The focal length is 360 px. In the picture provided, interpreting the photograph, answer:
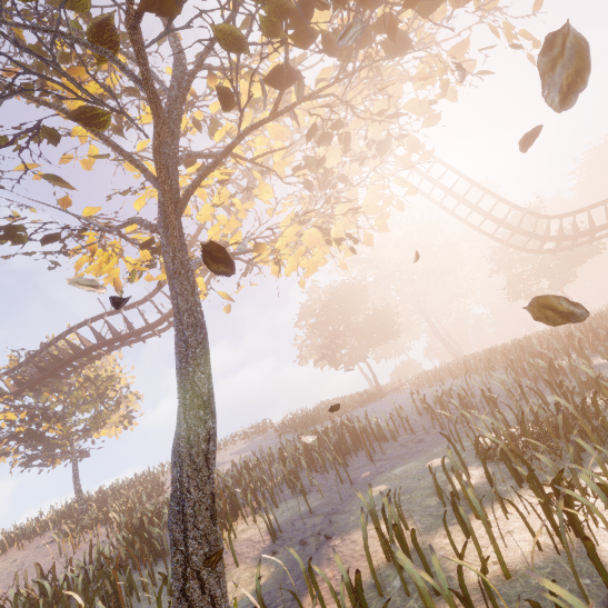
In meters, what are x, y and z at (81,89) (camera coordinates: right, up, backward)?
(-2.27, 2.20, -3.58)

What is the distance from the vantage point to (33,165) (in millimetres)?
6670

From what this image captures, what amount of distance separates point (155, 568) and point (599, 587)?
10264mm

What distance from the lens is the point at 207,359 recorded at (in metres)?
4.40

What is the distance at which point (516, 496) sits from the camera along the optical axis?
578 centimetres

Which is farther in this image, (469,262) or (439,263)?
(469,262)

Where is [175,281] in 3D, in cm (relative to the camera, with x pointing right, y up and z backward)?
(-169, 30, -463)

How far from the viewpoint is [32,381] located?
20546 mm

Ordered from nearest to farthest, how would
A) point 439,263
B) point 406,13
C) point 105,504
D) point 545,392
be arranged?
point 406,13
point 545,392
point 105,504
point 439,263

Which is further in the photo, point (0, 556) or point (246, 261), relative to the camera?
point (0, 556)

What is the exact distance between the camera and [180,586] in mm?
3591

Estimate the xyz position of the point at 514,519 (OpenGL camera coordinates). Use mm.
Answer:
(3002, -3079, -5174)

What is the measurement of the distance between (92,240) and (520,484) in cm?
928

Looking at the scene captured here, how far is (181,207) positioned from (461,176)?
20.9 m

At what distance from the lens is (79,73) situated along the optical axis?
21.0 ft

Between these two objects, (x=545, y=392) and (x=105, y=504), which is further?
(x=105, y=504)

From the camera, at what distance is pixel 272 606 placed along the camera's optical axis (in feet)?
18.1

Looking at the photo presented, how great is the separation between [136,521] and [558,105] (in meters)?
14.8

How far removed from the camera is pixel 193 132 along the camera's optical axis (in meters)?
10.7

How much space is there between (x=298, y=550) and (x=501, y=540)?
3964 mm

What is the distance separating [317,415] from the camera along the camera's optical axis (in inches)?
1187

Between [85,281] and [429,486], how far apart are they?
746 cm

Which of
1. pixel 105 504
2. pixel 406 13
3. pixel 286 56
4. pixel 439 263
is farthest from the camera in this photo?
pixel 439 263
